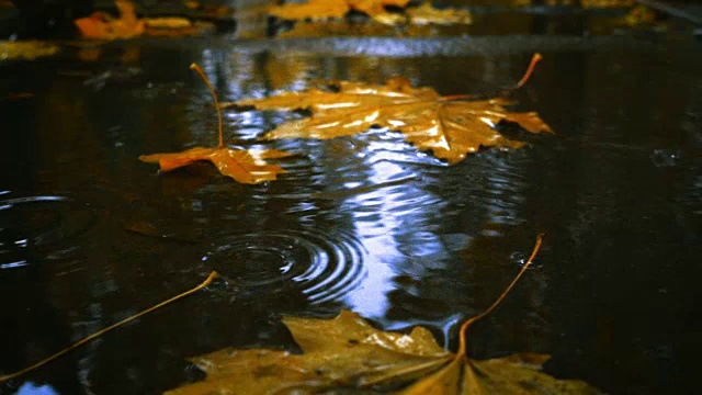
Input: Compute the depth of the orange maple leaf at pixel column 223, row 155 in camera coordinates.
Output: 618 mm
